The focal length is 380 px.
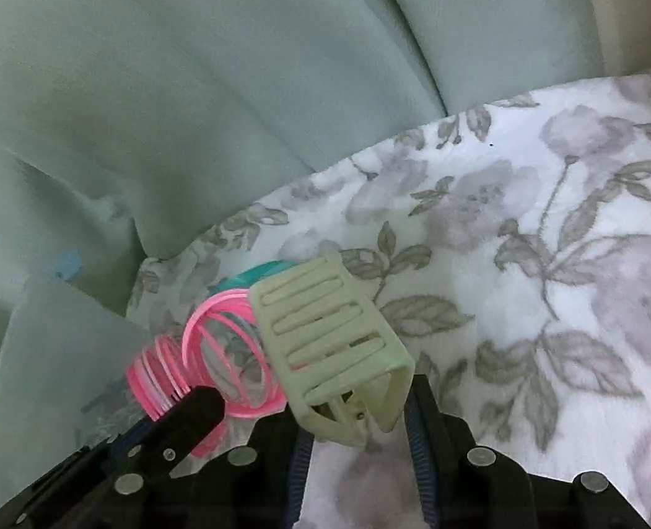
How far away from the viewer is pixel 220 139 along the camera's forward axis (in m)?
0.292

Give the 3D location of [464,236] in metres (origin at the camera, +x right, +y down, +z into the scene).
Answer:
(0.079, -0.016, 0.207)

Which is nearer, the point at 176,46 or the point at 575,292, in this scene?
the point at 575,292

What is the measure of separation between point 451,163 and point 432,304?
102mm

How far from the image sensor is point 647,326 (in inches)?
4.75

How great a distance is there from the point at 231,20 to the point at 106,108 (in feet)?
0.438

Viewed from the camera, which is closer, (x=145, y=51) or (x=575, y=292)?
(x=575, y=292)

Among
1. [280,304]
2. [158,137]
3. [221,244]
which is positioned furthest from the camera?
[221,244]

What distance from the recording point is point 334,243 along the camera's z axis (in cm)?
27.3

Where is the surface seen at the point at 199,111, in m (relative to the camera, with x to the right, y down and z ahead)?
(-0.100, -0.120, 0.270)

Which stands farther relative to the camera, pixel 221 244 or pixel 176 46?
pixel 221 244

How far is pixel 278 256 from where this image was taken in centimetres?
31.1

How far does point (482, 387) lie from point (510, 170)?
130 millimetres

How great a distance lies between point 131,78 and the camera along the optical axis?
0.233 m

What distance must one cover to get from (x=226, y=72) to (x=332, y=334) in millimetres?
195

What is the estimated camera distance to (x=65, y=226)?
15.34 inches

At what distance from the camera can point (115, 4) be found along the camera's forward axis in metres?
0.191

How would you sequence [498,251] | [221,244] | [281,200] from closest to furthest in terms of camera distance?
1. [498,251]
2. [281,200]
3. [221,244]

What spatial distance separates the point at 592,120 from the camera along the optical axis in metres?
0.182

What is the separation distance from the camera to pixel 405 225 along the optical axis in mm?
239

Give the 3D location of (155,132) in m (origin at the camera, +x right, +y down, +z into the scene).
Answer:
(-0.137, -0.106, 0.271)

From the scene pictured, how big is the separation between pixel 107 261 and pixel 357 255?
0.366 m

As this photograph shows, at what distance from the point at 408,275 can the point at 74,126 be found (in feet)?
0.921
